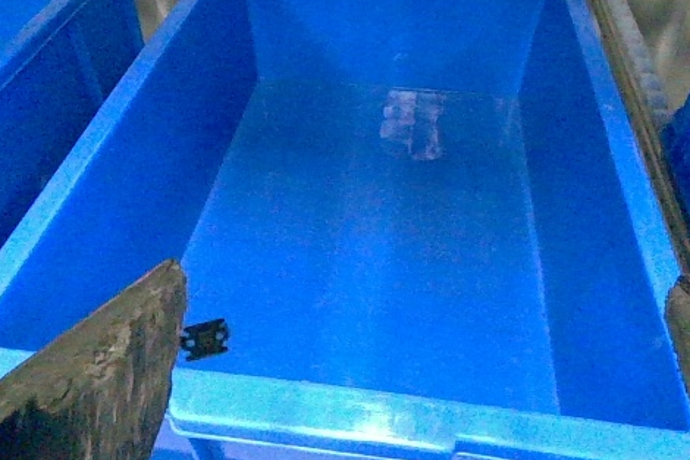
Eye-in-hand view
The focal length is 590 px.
Give me the fingertip distance to the deep blue crate at pixel (323, 412). 15.5 cm
